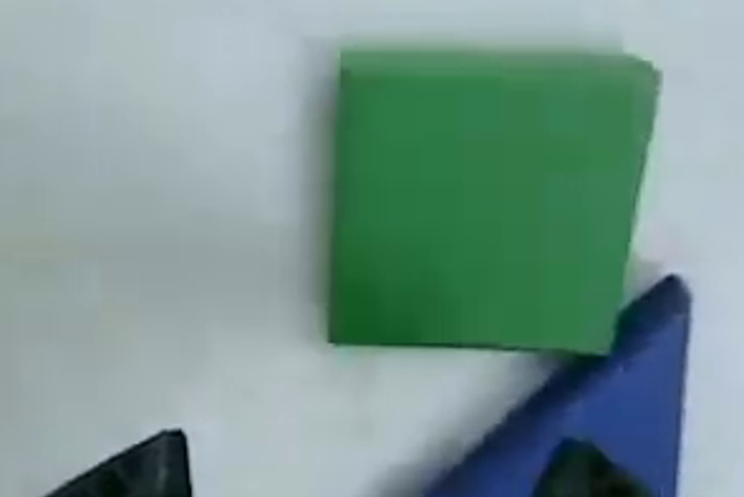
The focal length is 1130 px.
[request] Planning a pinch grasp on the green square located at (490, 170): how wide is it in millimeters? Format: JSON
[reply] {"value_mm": 35}
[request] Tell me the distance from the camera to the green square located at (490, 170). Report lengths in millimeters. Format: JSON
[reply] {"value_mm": 131}
